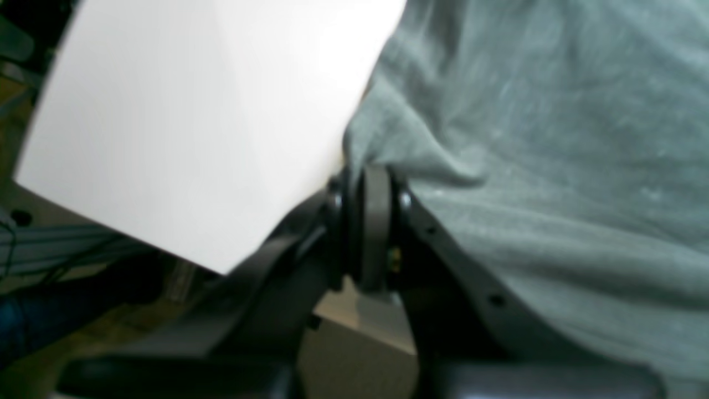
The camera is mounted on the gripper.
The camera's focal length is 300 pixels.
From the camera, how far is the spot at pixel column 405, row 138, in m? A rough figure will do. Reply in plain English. Looks like 0.15 m.
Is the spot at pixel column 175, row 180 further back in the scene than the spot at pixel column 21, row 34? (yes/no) No
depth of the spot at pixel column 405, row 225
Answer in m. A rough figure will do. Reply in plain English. I'd say 0.09 m.
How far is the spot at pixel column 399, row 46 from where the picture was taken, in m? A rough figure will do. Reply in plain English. Roughly 0.17 m from the viewpoint.
